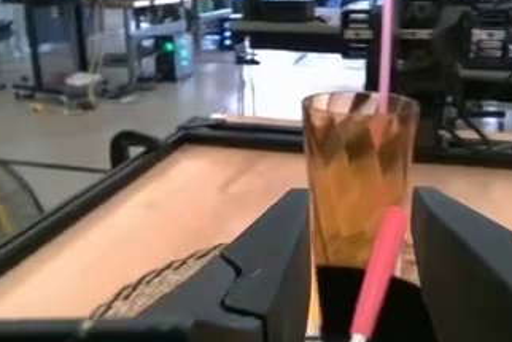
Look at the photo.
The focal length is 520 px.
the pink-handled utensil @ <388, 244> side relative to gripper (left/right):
Right
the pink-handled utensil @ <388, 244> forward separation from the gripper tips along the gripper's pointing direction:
20 cm
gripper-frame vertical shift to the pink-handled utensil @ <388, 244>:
Down by 14 cm
